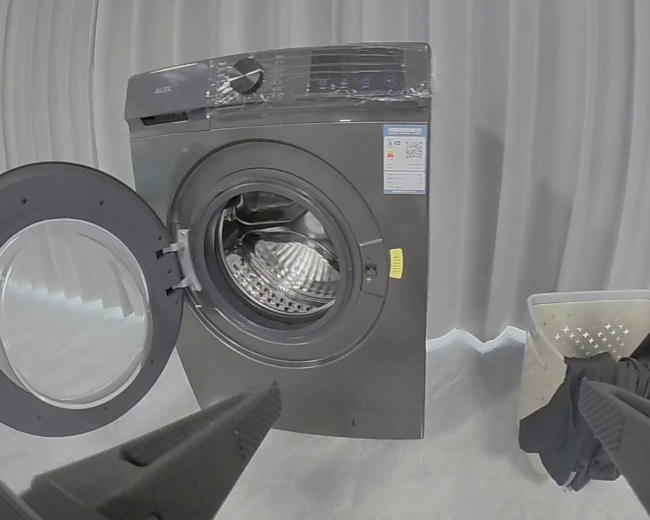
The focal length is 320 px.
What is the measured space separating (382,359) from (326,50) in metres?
0.581

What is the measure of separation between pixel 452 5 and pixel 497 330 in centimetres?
108.3

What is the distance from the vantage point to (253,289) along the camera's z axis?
0.804 metres

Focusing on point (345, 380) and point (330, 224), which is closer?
point (330, 224)

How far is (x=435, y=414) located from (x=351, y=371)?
32.9cm

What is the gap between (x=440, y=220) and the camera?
918 millimetres

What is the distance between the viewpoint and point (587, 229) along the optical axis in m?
0.778

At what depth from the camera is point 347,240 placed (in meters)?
0.575

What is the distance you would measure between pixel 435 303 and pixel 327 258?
0.403m

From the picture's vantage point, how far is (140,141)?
2.023 ft

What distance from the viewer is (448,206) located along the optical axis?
0.914 m

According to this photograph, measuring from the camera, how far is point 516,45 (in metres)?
0.646

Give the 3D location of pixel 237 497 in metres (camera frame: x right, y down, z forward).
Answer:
(-0.227, 0.531, 0.660)

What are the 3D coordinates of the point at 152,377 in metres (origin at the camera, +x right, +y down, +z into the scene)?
(-0.363, 0.239, 0.644)

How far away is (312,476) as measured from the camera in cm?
69.3

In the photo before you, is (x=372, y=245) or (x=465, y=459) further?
(x=465, y=459)

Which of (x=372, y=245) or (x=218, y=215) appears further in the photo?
(x=218, y=215)

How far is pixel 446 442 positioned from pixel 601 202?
0.854m

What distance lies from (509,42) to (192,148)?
822 millimetres

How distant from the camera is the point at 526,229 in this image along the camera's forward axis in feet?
2.911

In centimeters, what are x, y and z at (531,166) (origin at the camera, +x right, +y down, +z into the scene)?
(61.5, -28.4, 80.6)
